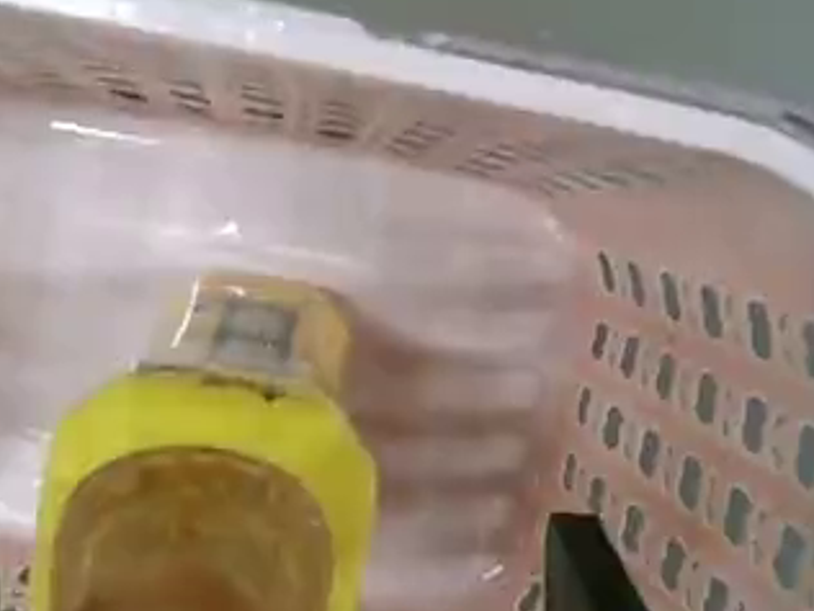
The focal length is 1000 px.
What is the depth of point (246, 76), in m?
0.210
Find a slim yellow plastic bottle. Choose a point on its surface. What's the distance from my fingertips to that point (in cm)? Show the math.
Where the fingertips would meet: at (276, 532), depth ≈ 15.6 cm
Slim yellow plastic bottle: at (207, 509), depth ≈ 15.7 cm
Forward = object depth - fingertip depth = 15.7 - 15.6 = 0.1 cm
Right of the fingertips ≈ -1.1 cm
Down from the fingertips ≈ -0.3 cm
Straight-line distance = √(forward² + right² + down²) = √(0.1² + (-1.1)² + (-0.3)²) = 1.1 cm
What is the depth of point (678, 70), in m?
0.348
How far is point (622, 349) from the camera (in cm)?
30.6
